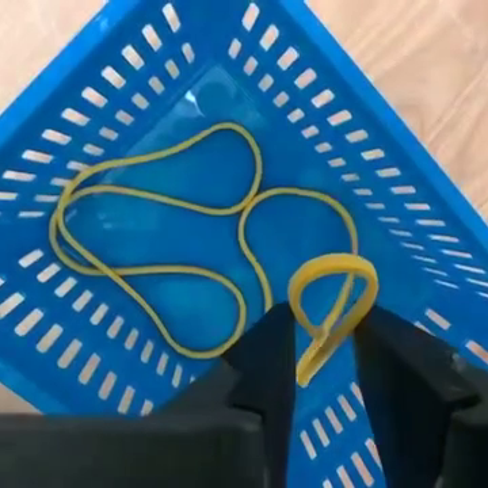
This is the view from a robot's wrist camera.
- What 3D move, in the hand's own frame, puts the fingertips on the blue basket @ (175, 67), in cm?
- left by 4.3 cm, up by 6.2 cm and forward by 5.0 cm
